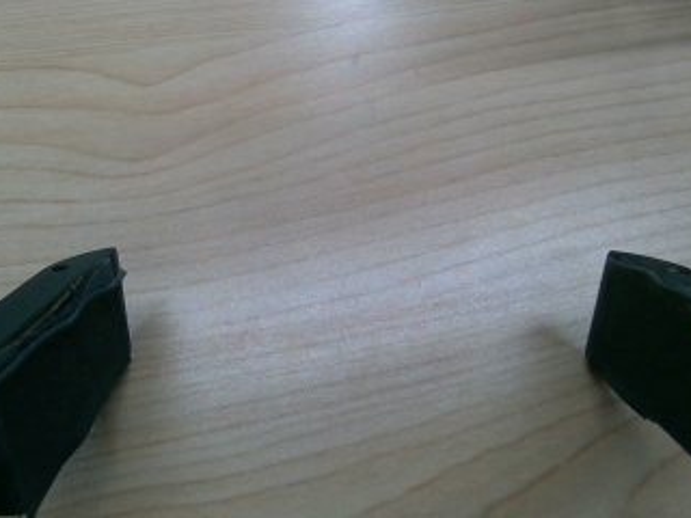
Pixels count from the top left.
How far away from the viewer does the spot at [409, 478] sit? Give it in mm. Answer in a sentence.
The distance between the lens and the spot at [409, 478] is 91 mm.
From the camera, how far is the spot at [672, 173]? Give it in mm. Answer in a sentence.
From the viewpoint of this photo, the spot at [672, 173] is 123 mm away.
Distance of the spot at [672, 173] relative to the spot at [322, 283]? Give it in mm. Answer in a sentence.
In the real scene, the spot at [322, 283] and the spot at [672, 173] are separated by 93 mm, point to point.
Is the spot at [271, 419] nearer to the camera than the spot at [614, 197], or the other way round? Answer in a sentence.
In the comparison between the spot at [614, 197] and the spot at [271, 419], the closer to the camera is the spot at [271, 419].
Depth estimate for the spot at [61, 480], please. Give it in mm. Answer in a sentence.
The camera depth at the spot at [61, 480] is 85 mm.
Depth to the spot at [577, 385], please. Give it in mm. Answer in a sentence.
Relative to the camera, the spot at [577, 385] sits at a depth of 101 mm.
